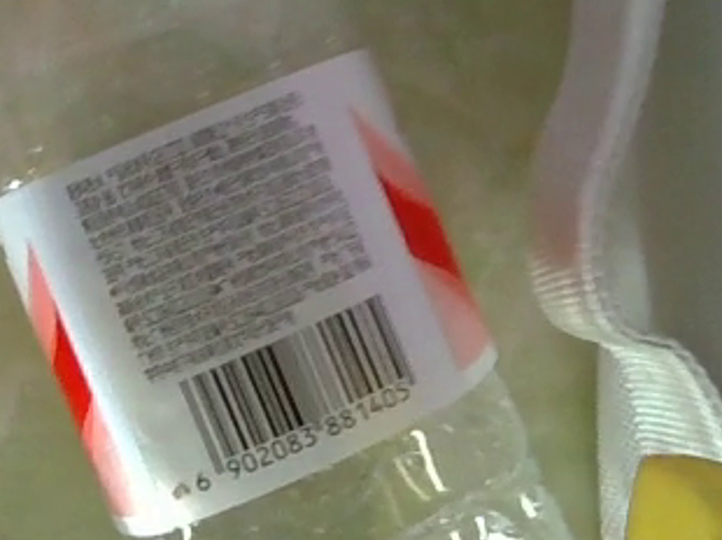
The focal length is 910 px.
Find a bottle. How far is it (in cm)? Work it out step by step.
Position in the image: (259, 324)
Edge pixels: (29, 311), (404, 152)
Apparent size = √((404 − 29)² + (311 − 152)²) = 407 px
Actual size ≈ 5.5 cm
Depth = focal length × actual size / apparent size = 910 × 5.5 / 407 = 12.3 cm
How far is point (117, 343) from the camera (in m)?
0.115
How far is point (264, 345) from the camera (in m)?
0.115
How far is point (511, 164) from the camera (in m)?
0.182
